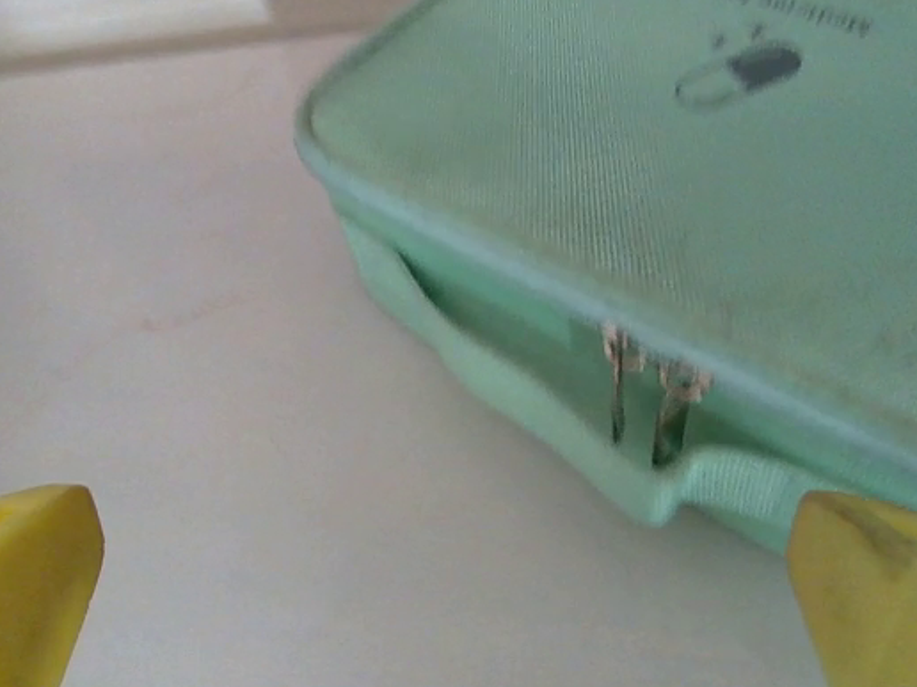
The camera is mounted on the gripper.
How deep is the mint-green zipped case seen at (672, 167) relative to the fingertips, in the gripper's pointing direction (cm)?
approx. 11.6 centimetres

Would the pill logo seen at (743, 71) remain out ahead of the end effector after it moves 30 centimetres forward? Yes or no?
no

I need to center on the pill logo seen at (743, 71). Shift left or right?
right

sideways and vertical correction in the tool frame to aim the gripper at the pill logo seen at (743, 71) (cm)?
right: 9.1 centimetres, up: 3.2 centimetres

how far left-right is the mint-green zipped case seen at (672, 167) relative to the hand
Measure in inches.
right: 2.5 inches

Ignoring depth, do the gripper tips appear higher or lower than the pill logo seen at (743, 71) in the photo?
lower

